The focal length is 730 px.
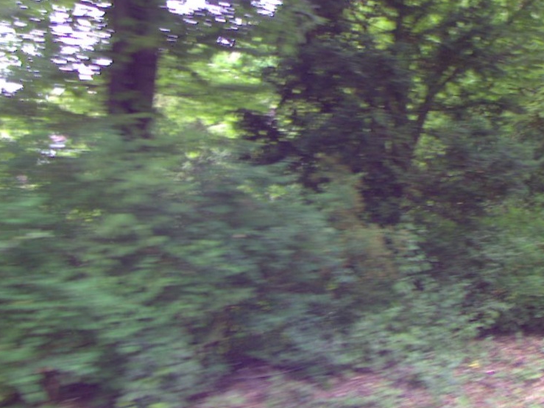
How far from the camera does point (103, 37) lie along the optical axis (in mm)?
3680

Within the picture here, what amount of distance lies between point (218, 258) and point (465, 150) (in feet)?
13.5

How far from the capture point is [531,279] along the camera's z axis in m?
8.22

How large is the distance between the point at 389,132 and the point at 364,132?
3.23 ft

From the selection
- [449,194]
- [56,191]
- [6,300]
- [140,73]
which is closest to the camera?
[6,300]

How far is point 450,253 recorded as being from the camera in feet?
29.5

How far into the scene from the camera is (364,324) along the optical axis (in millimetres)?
6315

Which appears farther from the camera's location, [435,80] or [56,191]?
[435,80]

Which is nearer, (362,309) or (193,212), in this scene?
(193,212)

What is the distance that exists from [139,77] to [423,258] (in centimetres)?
349

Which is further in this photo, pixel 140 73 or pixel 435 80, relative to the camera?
pixel 435 80

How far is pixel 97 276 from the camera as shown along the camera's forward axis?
4757mm

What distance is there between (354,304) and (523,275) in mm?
2589

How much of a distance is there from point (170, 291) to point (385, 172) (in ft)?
13.1

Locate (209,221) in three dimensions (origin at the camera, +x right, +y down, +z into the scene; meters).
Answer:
(-0.44, 0.11, 5.02)

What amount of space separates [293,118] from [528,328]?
12.3 feet

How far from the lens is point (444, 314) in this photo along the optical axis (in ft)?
24.5

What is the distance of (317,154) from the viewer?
8879 millimetres

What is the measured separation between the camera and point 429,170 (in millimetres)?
7771

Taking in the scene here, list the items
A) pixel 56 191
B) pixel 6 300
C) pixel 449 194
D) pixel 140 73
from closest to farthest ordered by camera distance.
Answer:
pixel 6 300 < pixel 56 191 < pixel 140 73 < pixel 449 194

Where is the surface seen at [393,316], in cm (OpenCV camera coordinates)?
(117, 107, 735)

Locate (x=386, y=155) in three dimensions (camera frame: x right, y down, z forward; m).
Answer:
(1.31, -0.53, 8.70)

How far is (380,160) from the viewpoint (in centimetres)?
969
